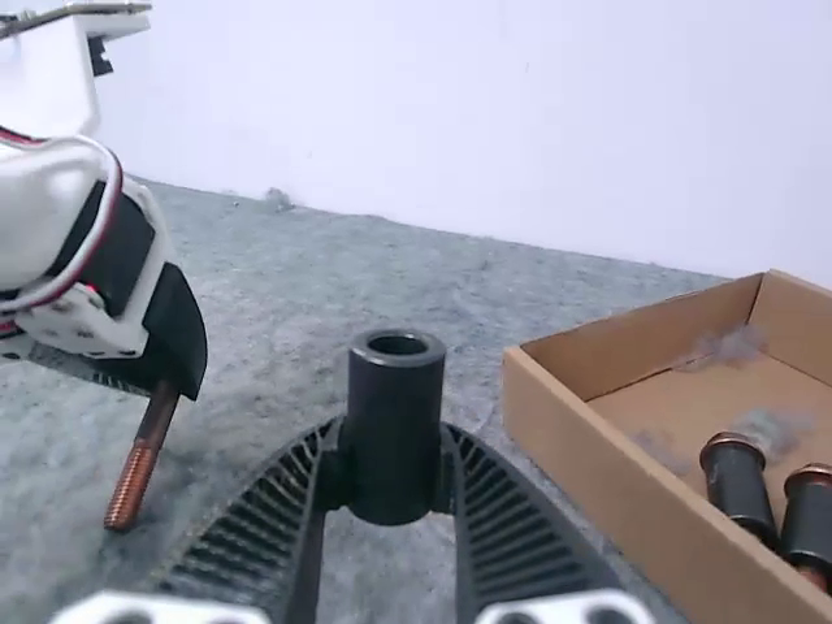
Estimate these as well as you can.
**How wide does the hand have to open to take the black sleeve? No need to be exact. Tell me briefly.**
2 centimetres, roughly.

**Which has the larger depth value, the black sleeve or the bolt? Answer in a sentence.**
It's the bolt.

**How long is the black sleeve from one end to the other? No need to be exact. Tell me briefly.**
About 4 centimetres.

